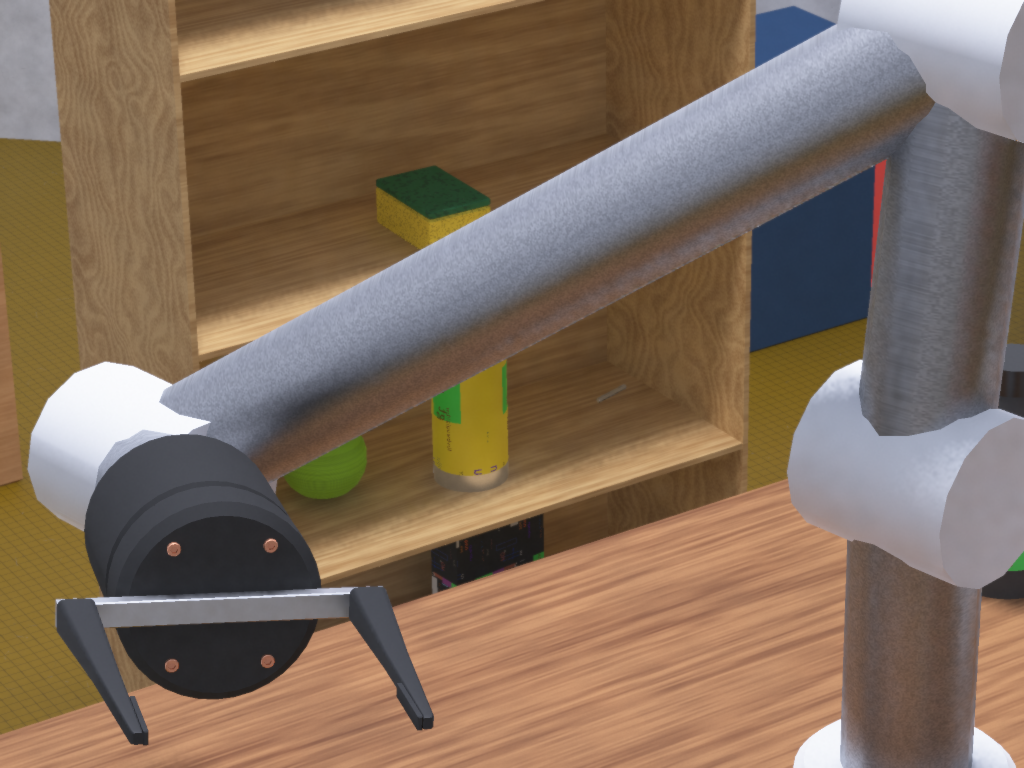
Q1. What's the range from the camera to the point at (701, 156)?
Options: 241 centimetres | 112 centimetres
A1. 112 centimetres

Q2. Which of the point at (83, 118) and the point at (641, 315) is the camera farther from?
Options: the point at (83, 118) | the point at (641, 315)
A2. the point at (641, 315)

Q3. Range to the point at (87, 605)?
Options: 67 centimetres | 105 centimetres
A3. 105 centimetres

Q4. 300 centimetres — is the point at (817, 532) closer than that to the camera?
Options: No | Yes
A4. Yes

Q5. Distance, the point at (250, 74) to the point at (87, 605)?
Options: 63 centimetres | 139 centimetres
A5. 139 centimetres

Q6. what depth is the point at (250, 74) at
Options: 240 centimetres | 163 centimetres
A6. 240 centimetres

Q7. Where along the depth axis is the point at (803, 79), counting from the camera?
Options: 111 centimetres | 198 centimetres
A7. 111 centimetres

